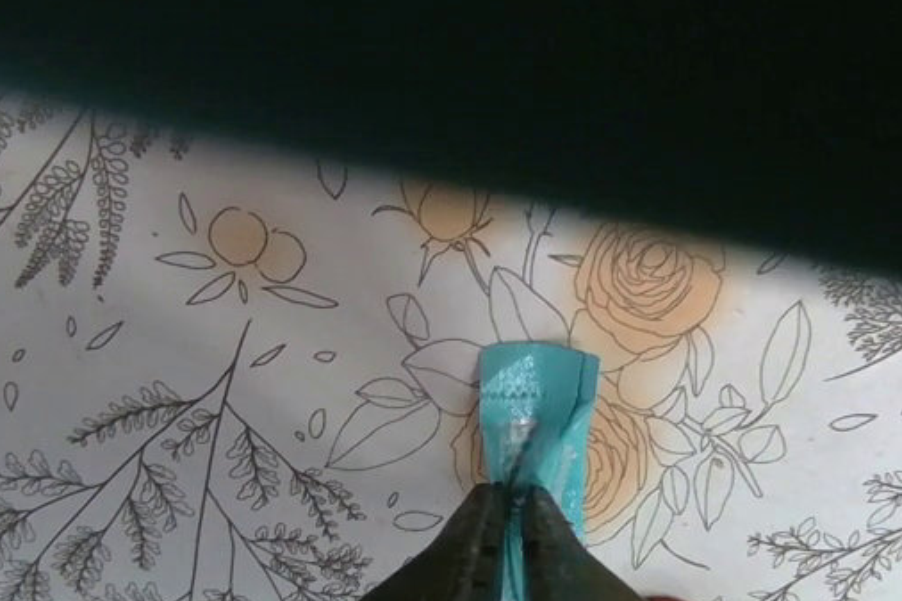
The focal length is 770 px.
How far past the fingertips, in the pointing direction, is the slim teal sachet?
The slim teal sachet: 0.5 inches.
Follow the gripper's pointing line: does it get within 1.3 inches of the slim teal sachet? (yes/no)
Yes
